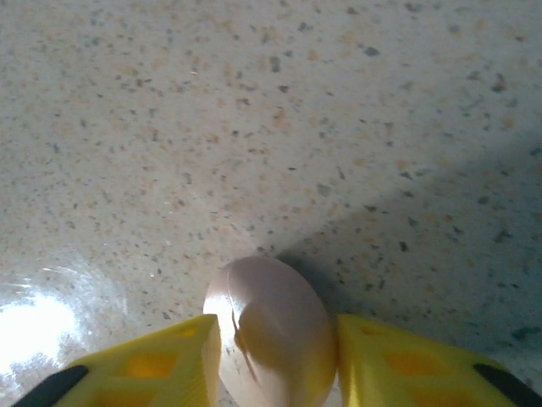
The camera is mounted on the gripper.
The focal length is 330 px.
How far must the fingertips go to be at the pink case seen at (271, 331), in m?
0.009 meters
